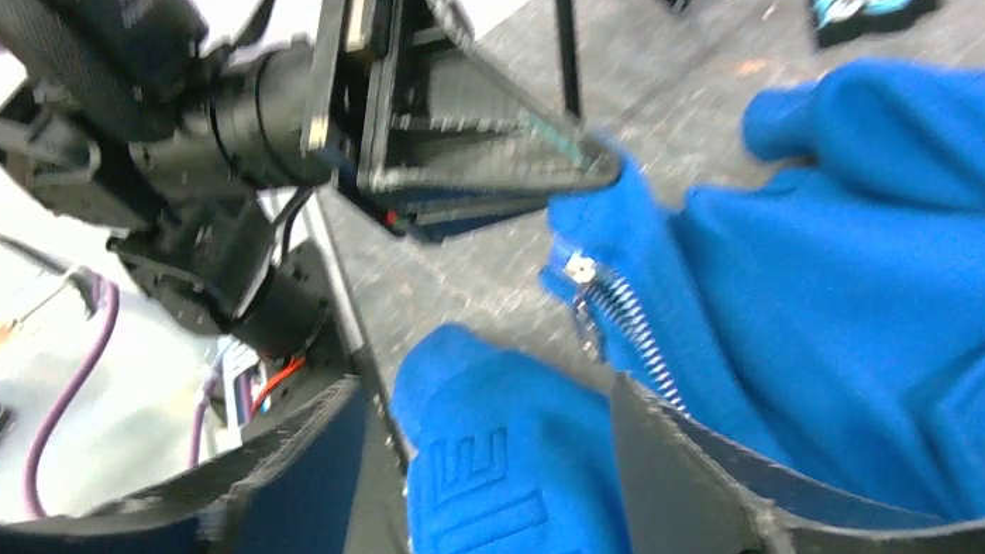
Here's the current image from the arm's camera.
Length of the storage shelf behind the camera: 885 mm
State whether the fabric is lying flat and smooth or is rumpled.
Rumpled, with folds
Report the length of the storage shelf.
The storage shelf is 885 mm long.
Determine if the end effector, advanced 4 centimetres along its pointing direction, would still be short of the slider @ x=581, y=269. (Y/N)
Y
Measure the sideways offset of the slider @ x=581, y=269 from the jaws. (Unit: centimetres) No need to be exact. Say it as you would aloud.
right: three centimetres
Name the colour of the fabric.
Bright blue
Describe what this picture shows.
A black robot arm's gripper is at the edge of a piece of blue fabric with a zip, which lies on a grey surface, with the camera's own gripper fingers blurred at the bottom.
